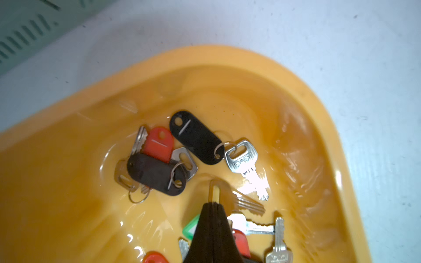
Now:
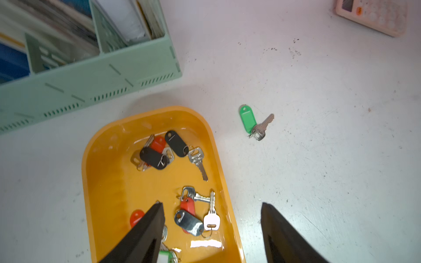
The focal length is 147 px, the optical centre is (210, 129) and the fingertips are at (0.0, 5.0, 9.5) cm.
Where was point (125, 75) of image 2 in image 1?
out of view
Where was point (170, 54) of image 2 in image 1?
out of view
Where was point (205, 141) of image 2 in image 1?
[262, 126]
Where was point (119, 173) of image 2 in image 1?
[100, 206]
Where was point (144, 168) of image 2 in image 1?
[144, 192]
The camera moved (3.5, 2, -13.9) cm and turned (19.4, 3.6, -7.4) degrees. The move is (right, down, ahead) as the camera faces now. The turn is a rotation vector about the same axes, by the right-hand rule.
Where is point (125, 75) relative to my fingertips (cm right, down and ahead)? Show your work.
Same point in image 1: out of view, so can't triangulate
Estimated depth ≈ 21.0 cm
Right of the camera ≈ -12.1 cm
Down from the camera ≈ -7.3 cm
Offset = (right, down, depth) − fingertips = (-12.1, -7.3, 21.0) − (0.0, 5.0, 9.5) = (-12.1, -12.3, 11.5) cm
If I closed now, would that point be between the fingertips? no
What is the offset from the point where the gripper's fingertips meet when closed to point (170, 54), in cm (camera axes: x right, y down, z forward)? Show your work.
Same point in image 1: out of view, so can't triangulate
Estimated depth ≈ 20.1 cm
Right of the camera ≈ -5.6 cm
Down from the camera ≈ -9.5 cm
Offset = (right, down, depth) − fingertips = (-5.6, -9.5, 20.1) − (0.0, 5.0, 9.5) = (-5.6, -14.5, 10.6) cm
If I closed now, would that point be between the fingertips? no
